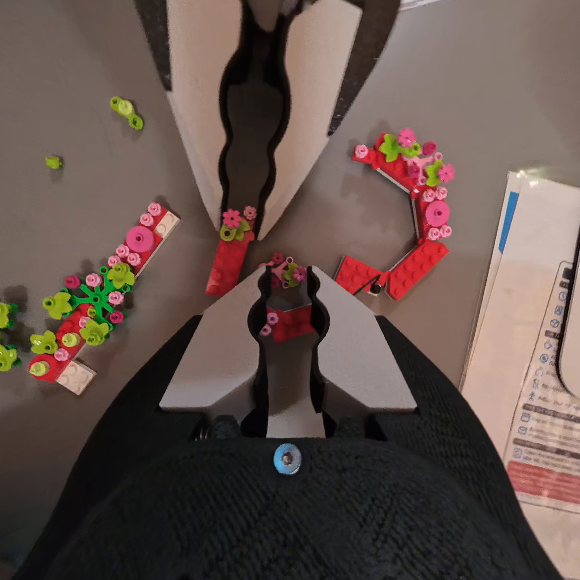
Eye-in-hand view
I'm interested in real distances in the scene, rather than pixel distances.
Straight-line distance, pixel (297, 404) to pixel (74, 212): 19 centimeters.
The estimated distance from pixel (146, 133) to pixel (496, 34) is 24 centimeters.
The depth of pixel (297, 404) is 17 centimeters.
Pixel (104, 359) and pixel (413, 523) are 18 centimeters apart.
Pixel (496, 34) sits 17 centimeters from the camera.
In the depth comparison of pixel (413, 523) and pixel (146, 133), the closer one is pixel (413, 523).
